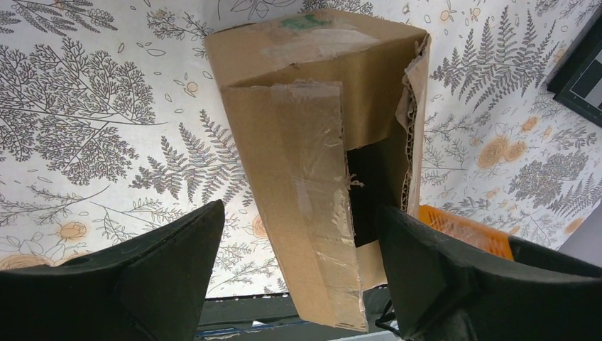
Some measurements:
The surface at 462,166 and the surface at 145,191 are 354 mm apart.
The surface at 33,74 sits 191 mm from the camera.
The picture puts the surface at 556,96 at a depth of 338 mm.
The picture puts the surface at 267,145 at a depth of 122 mm.
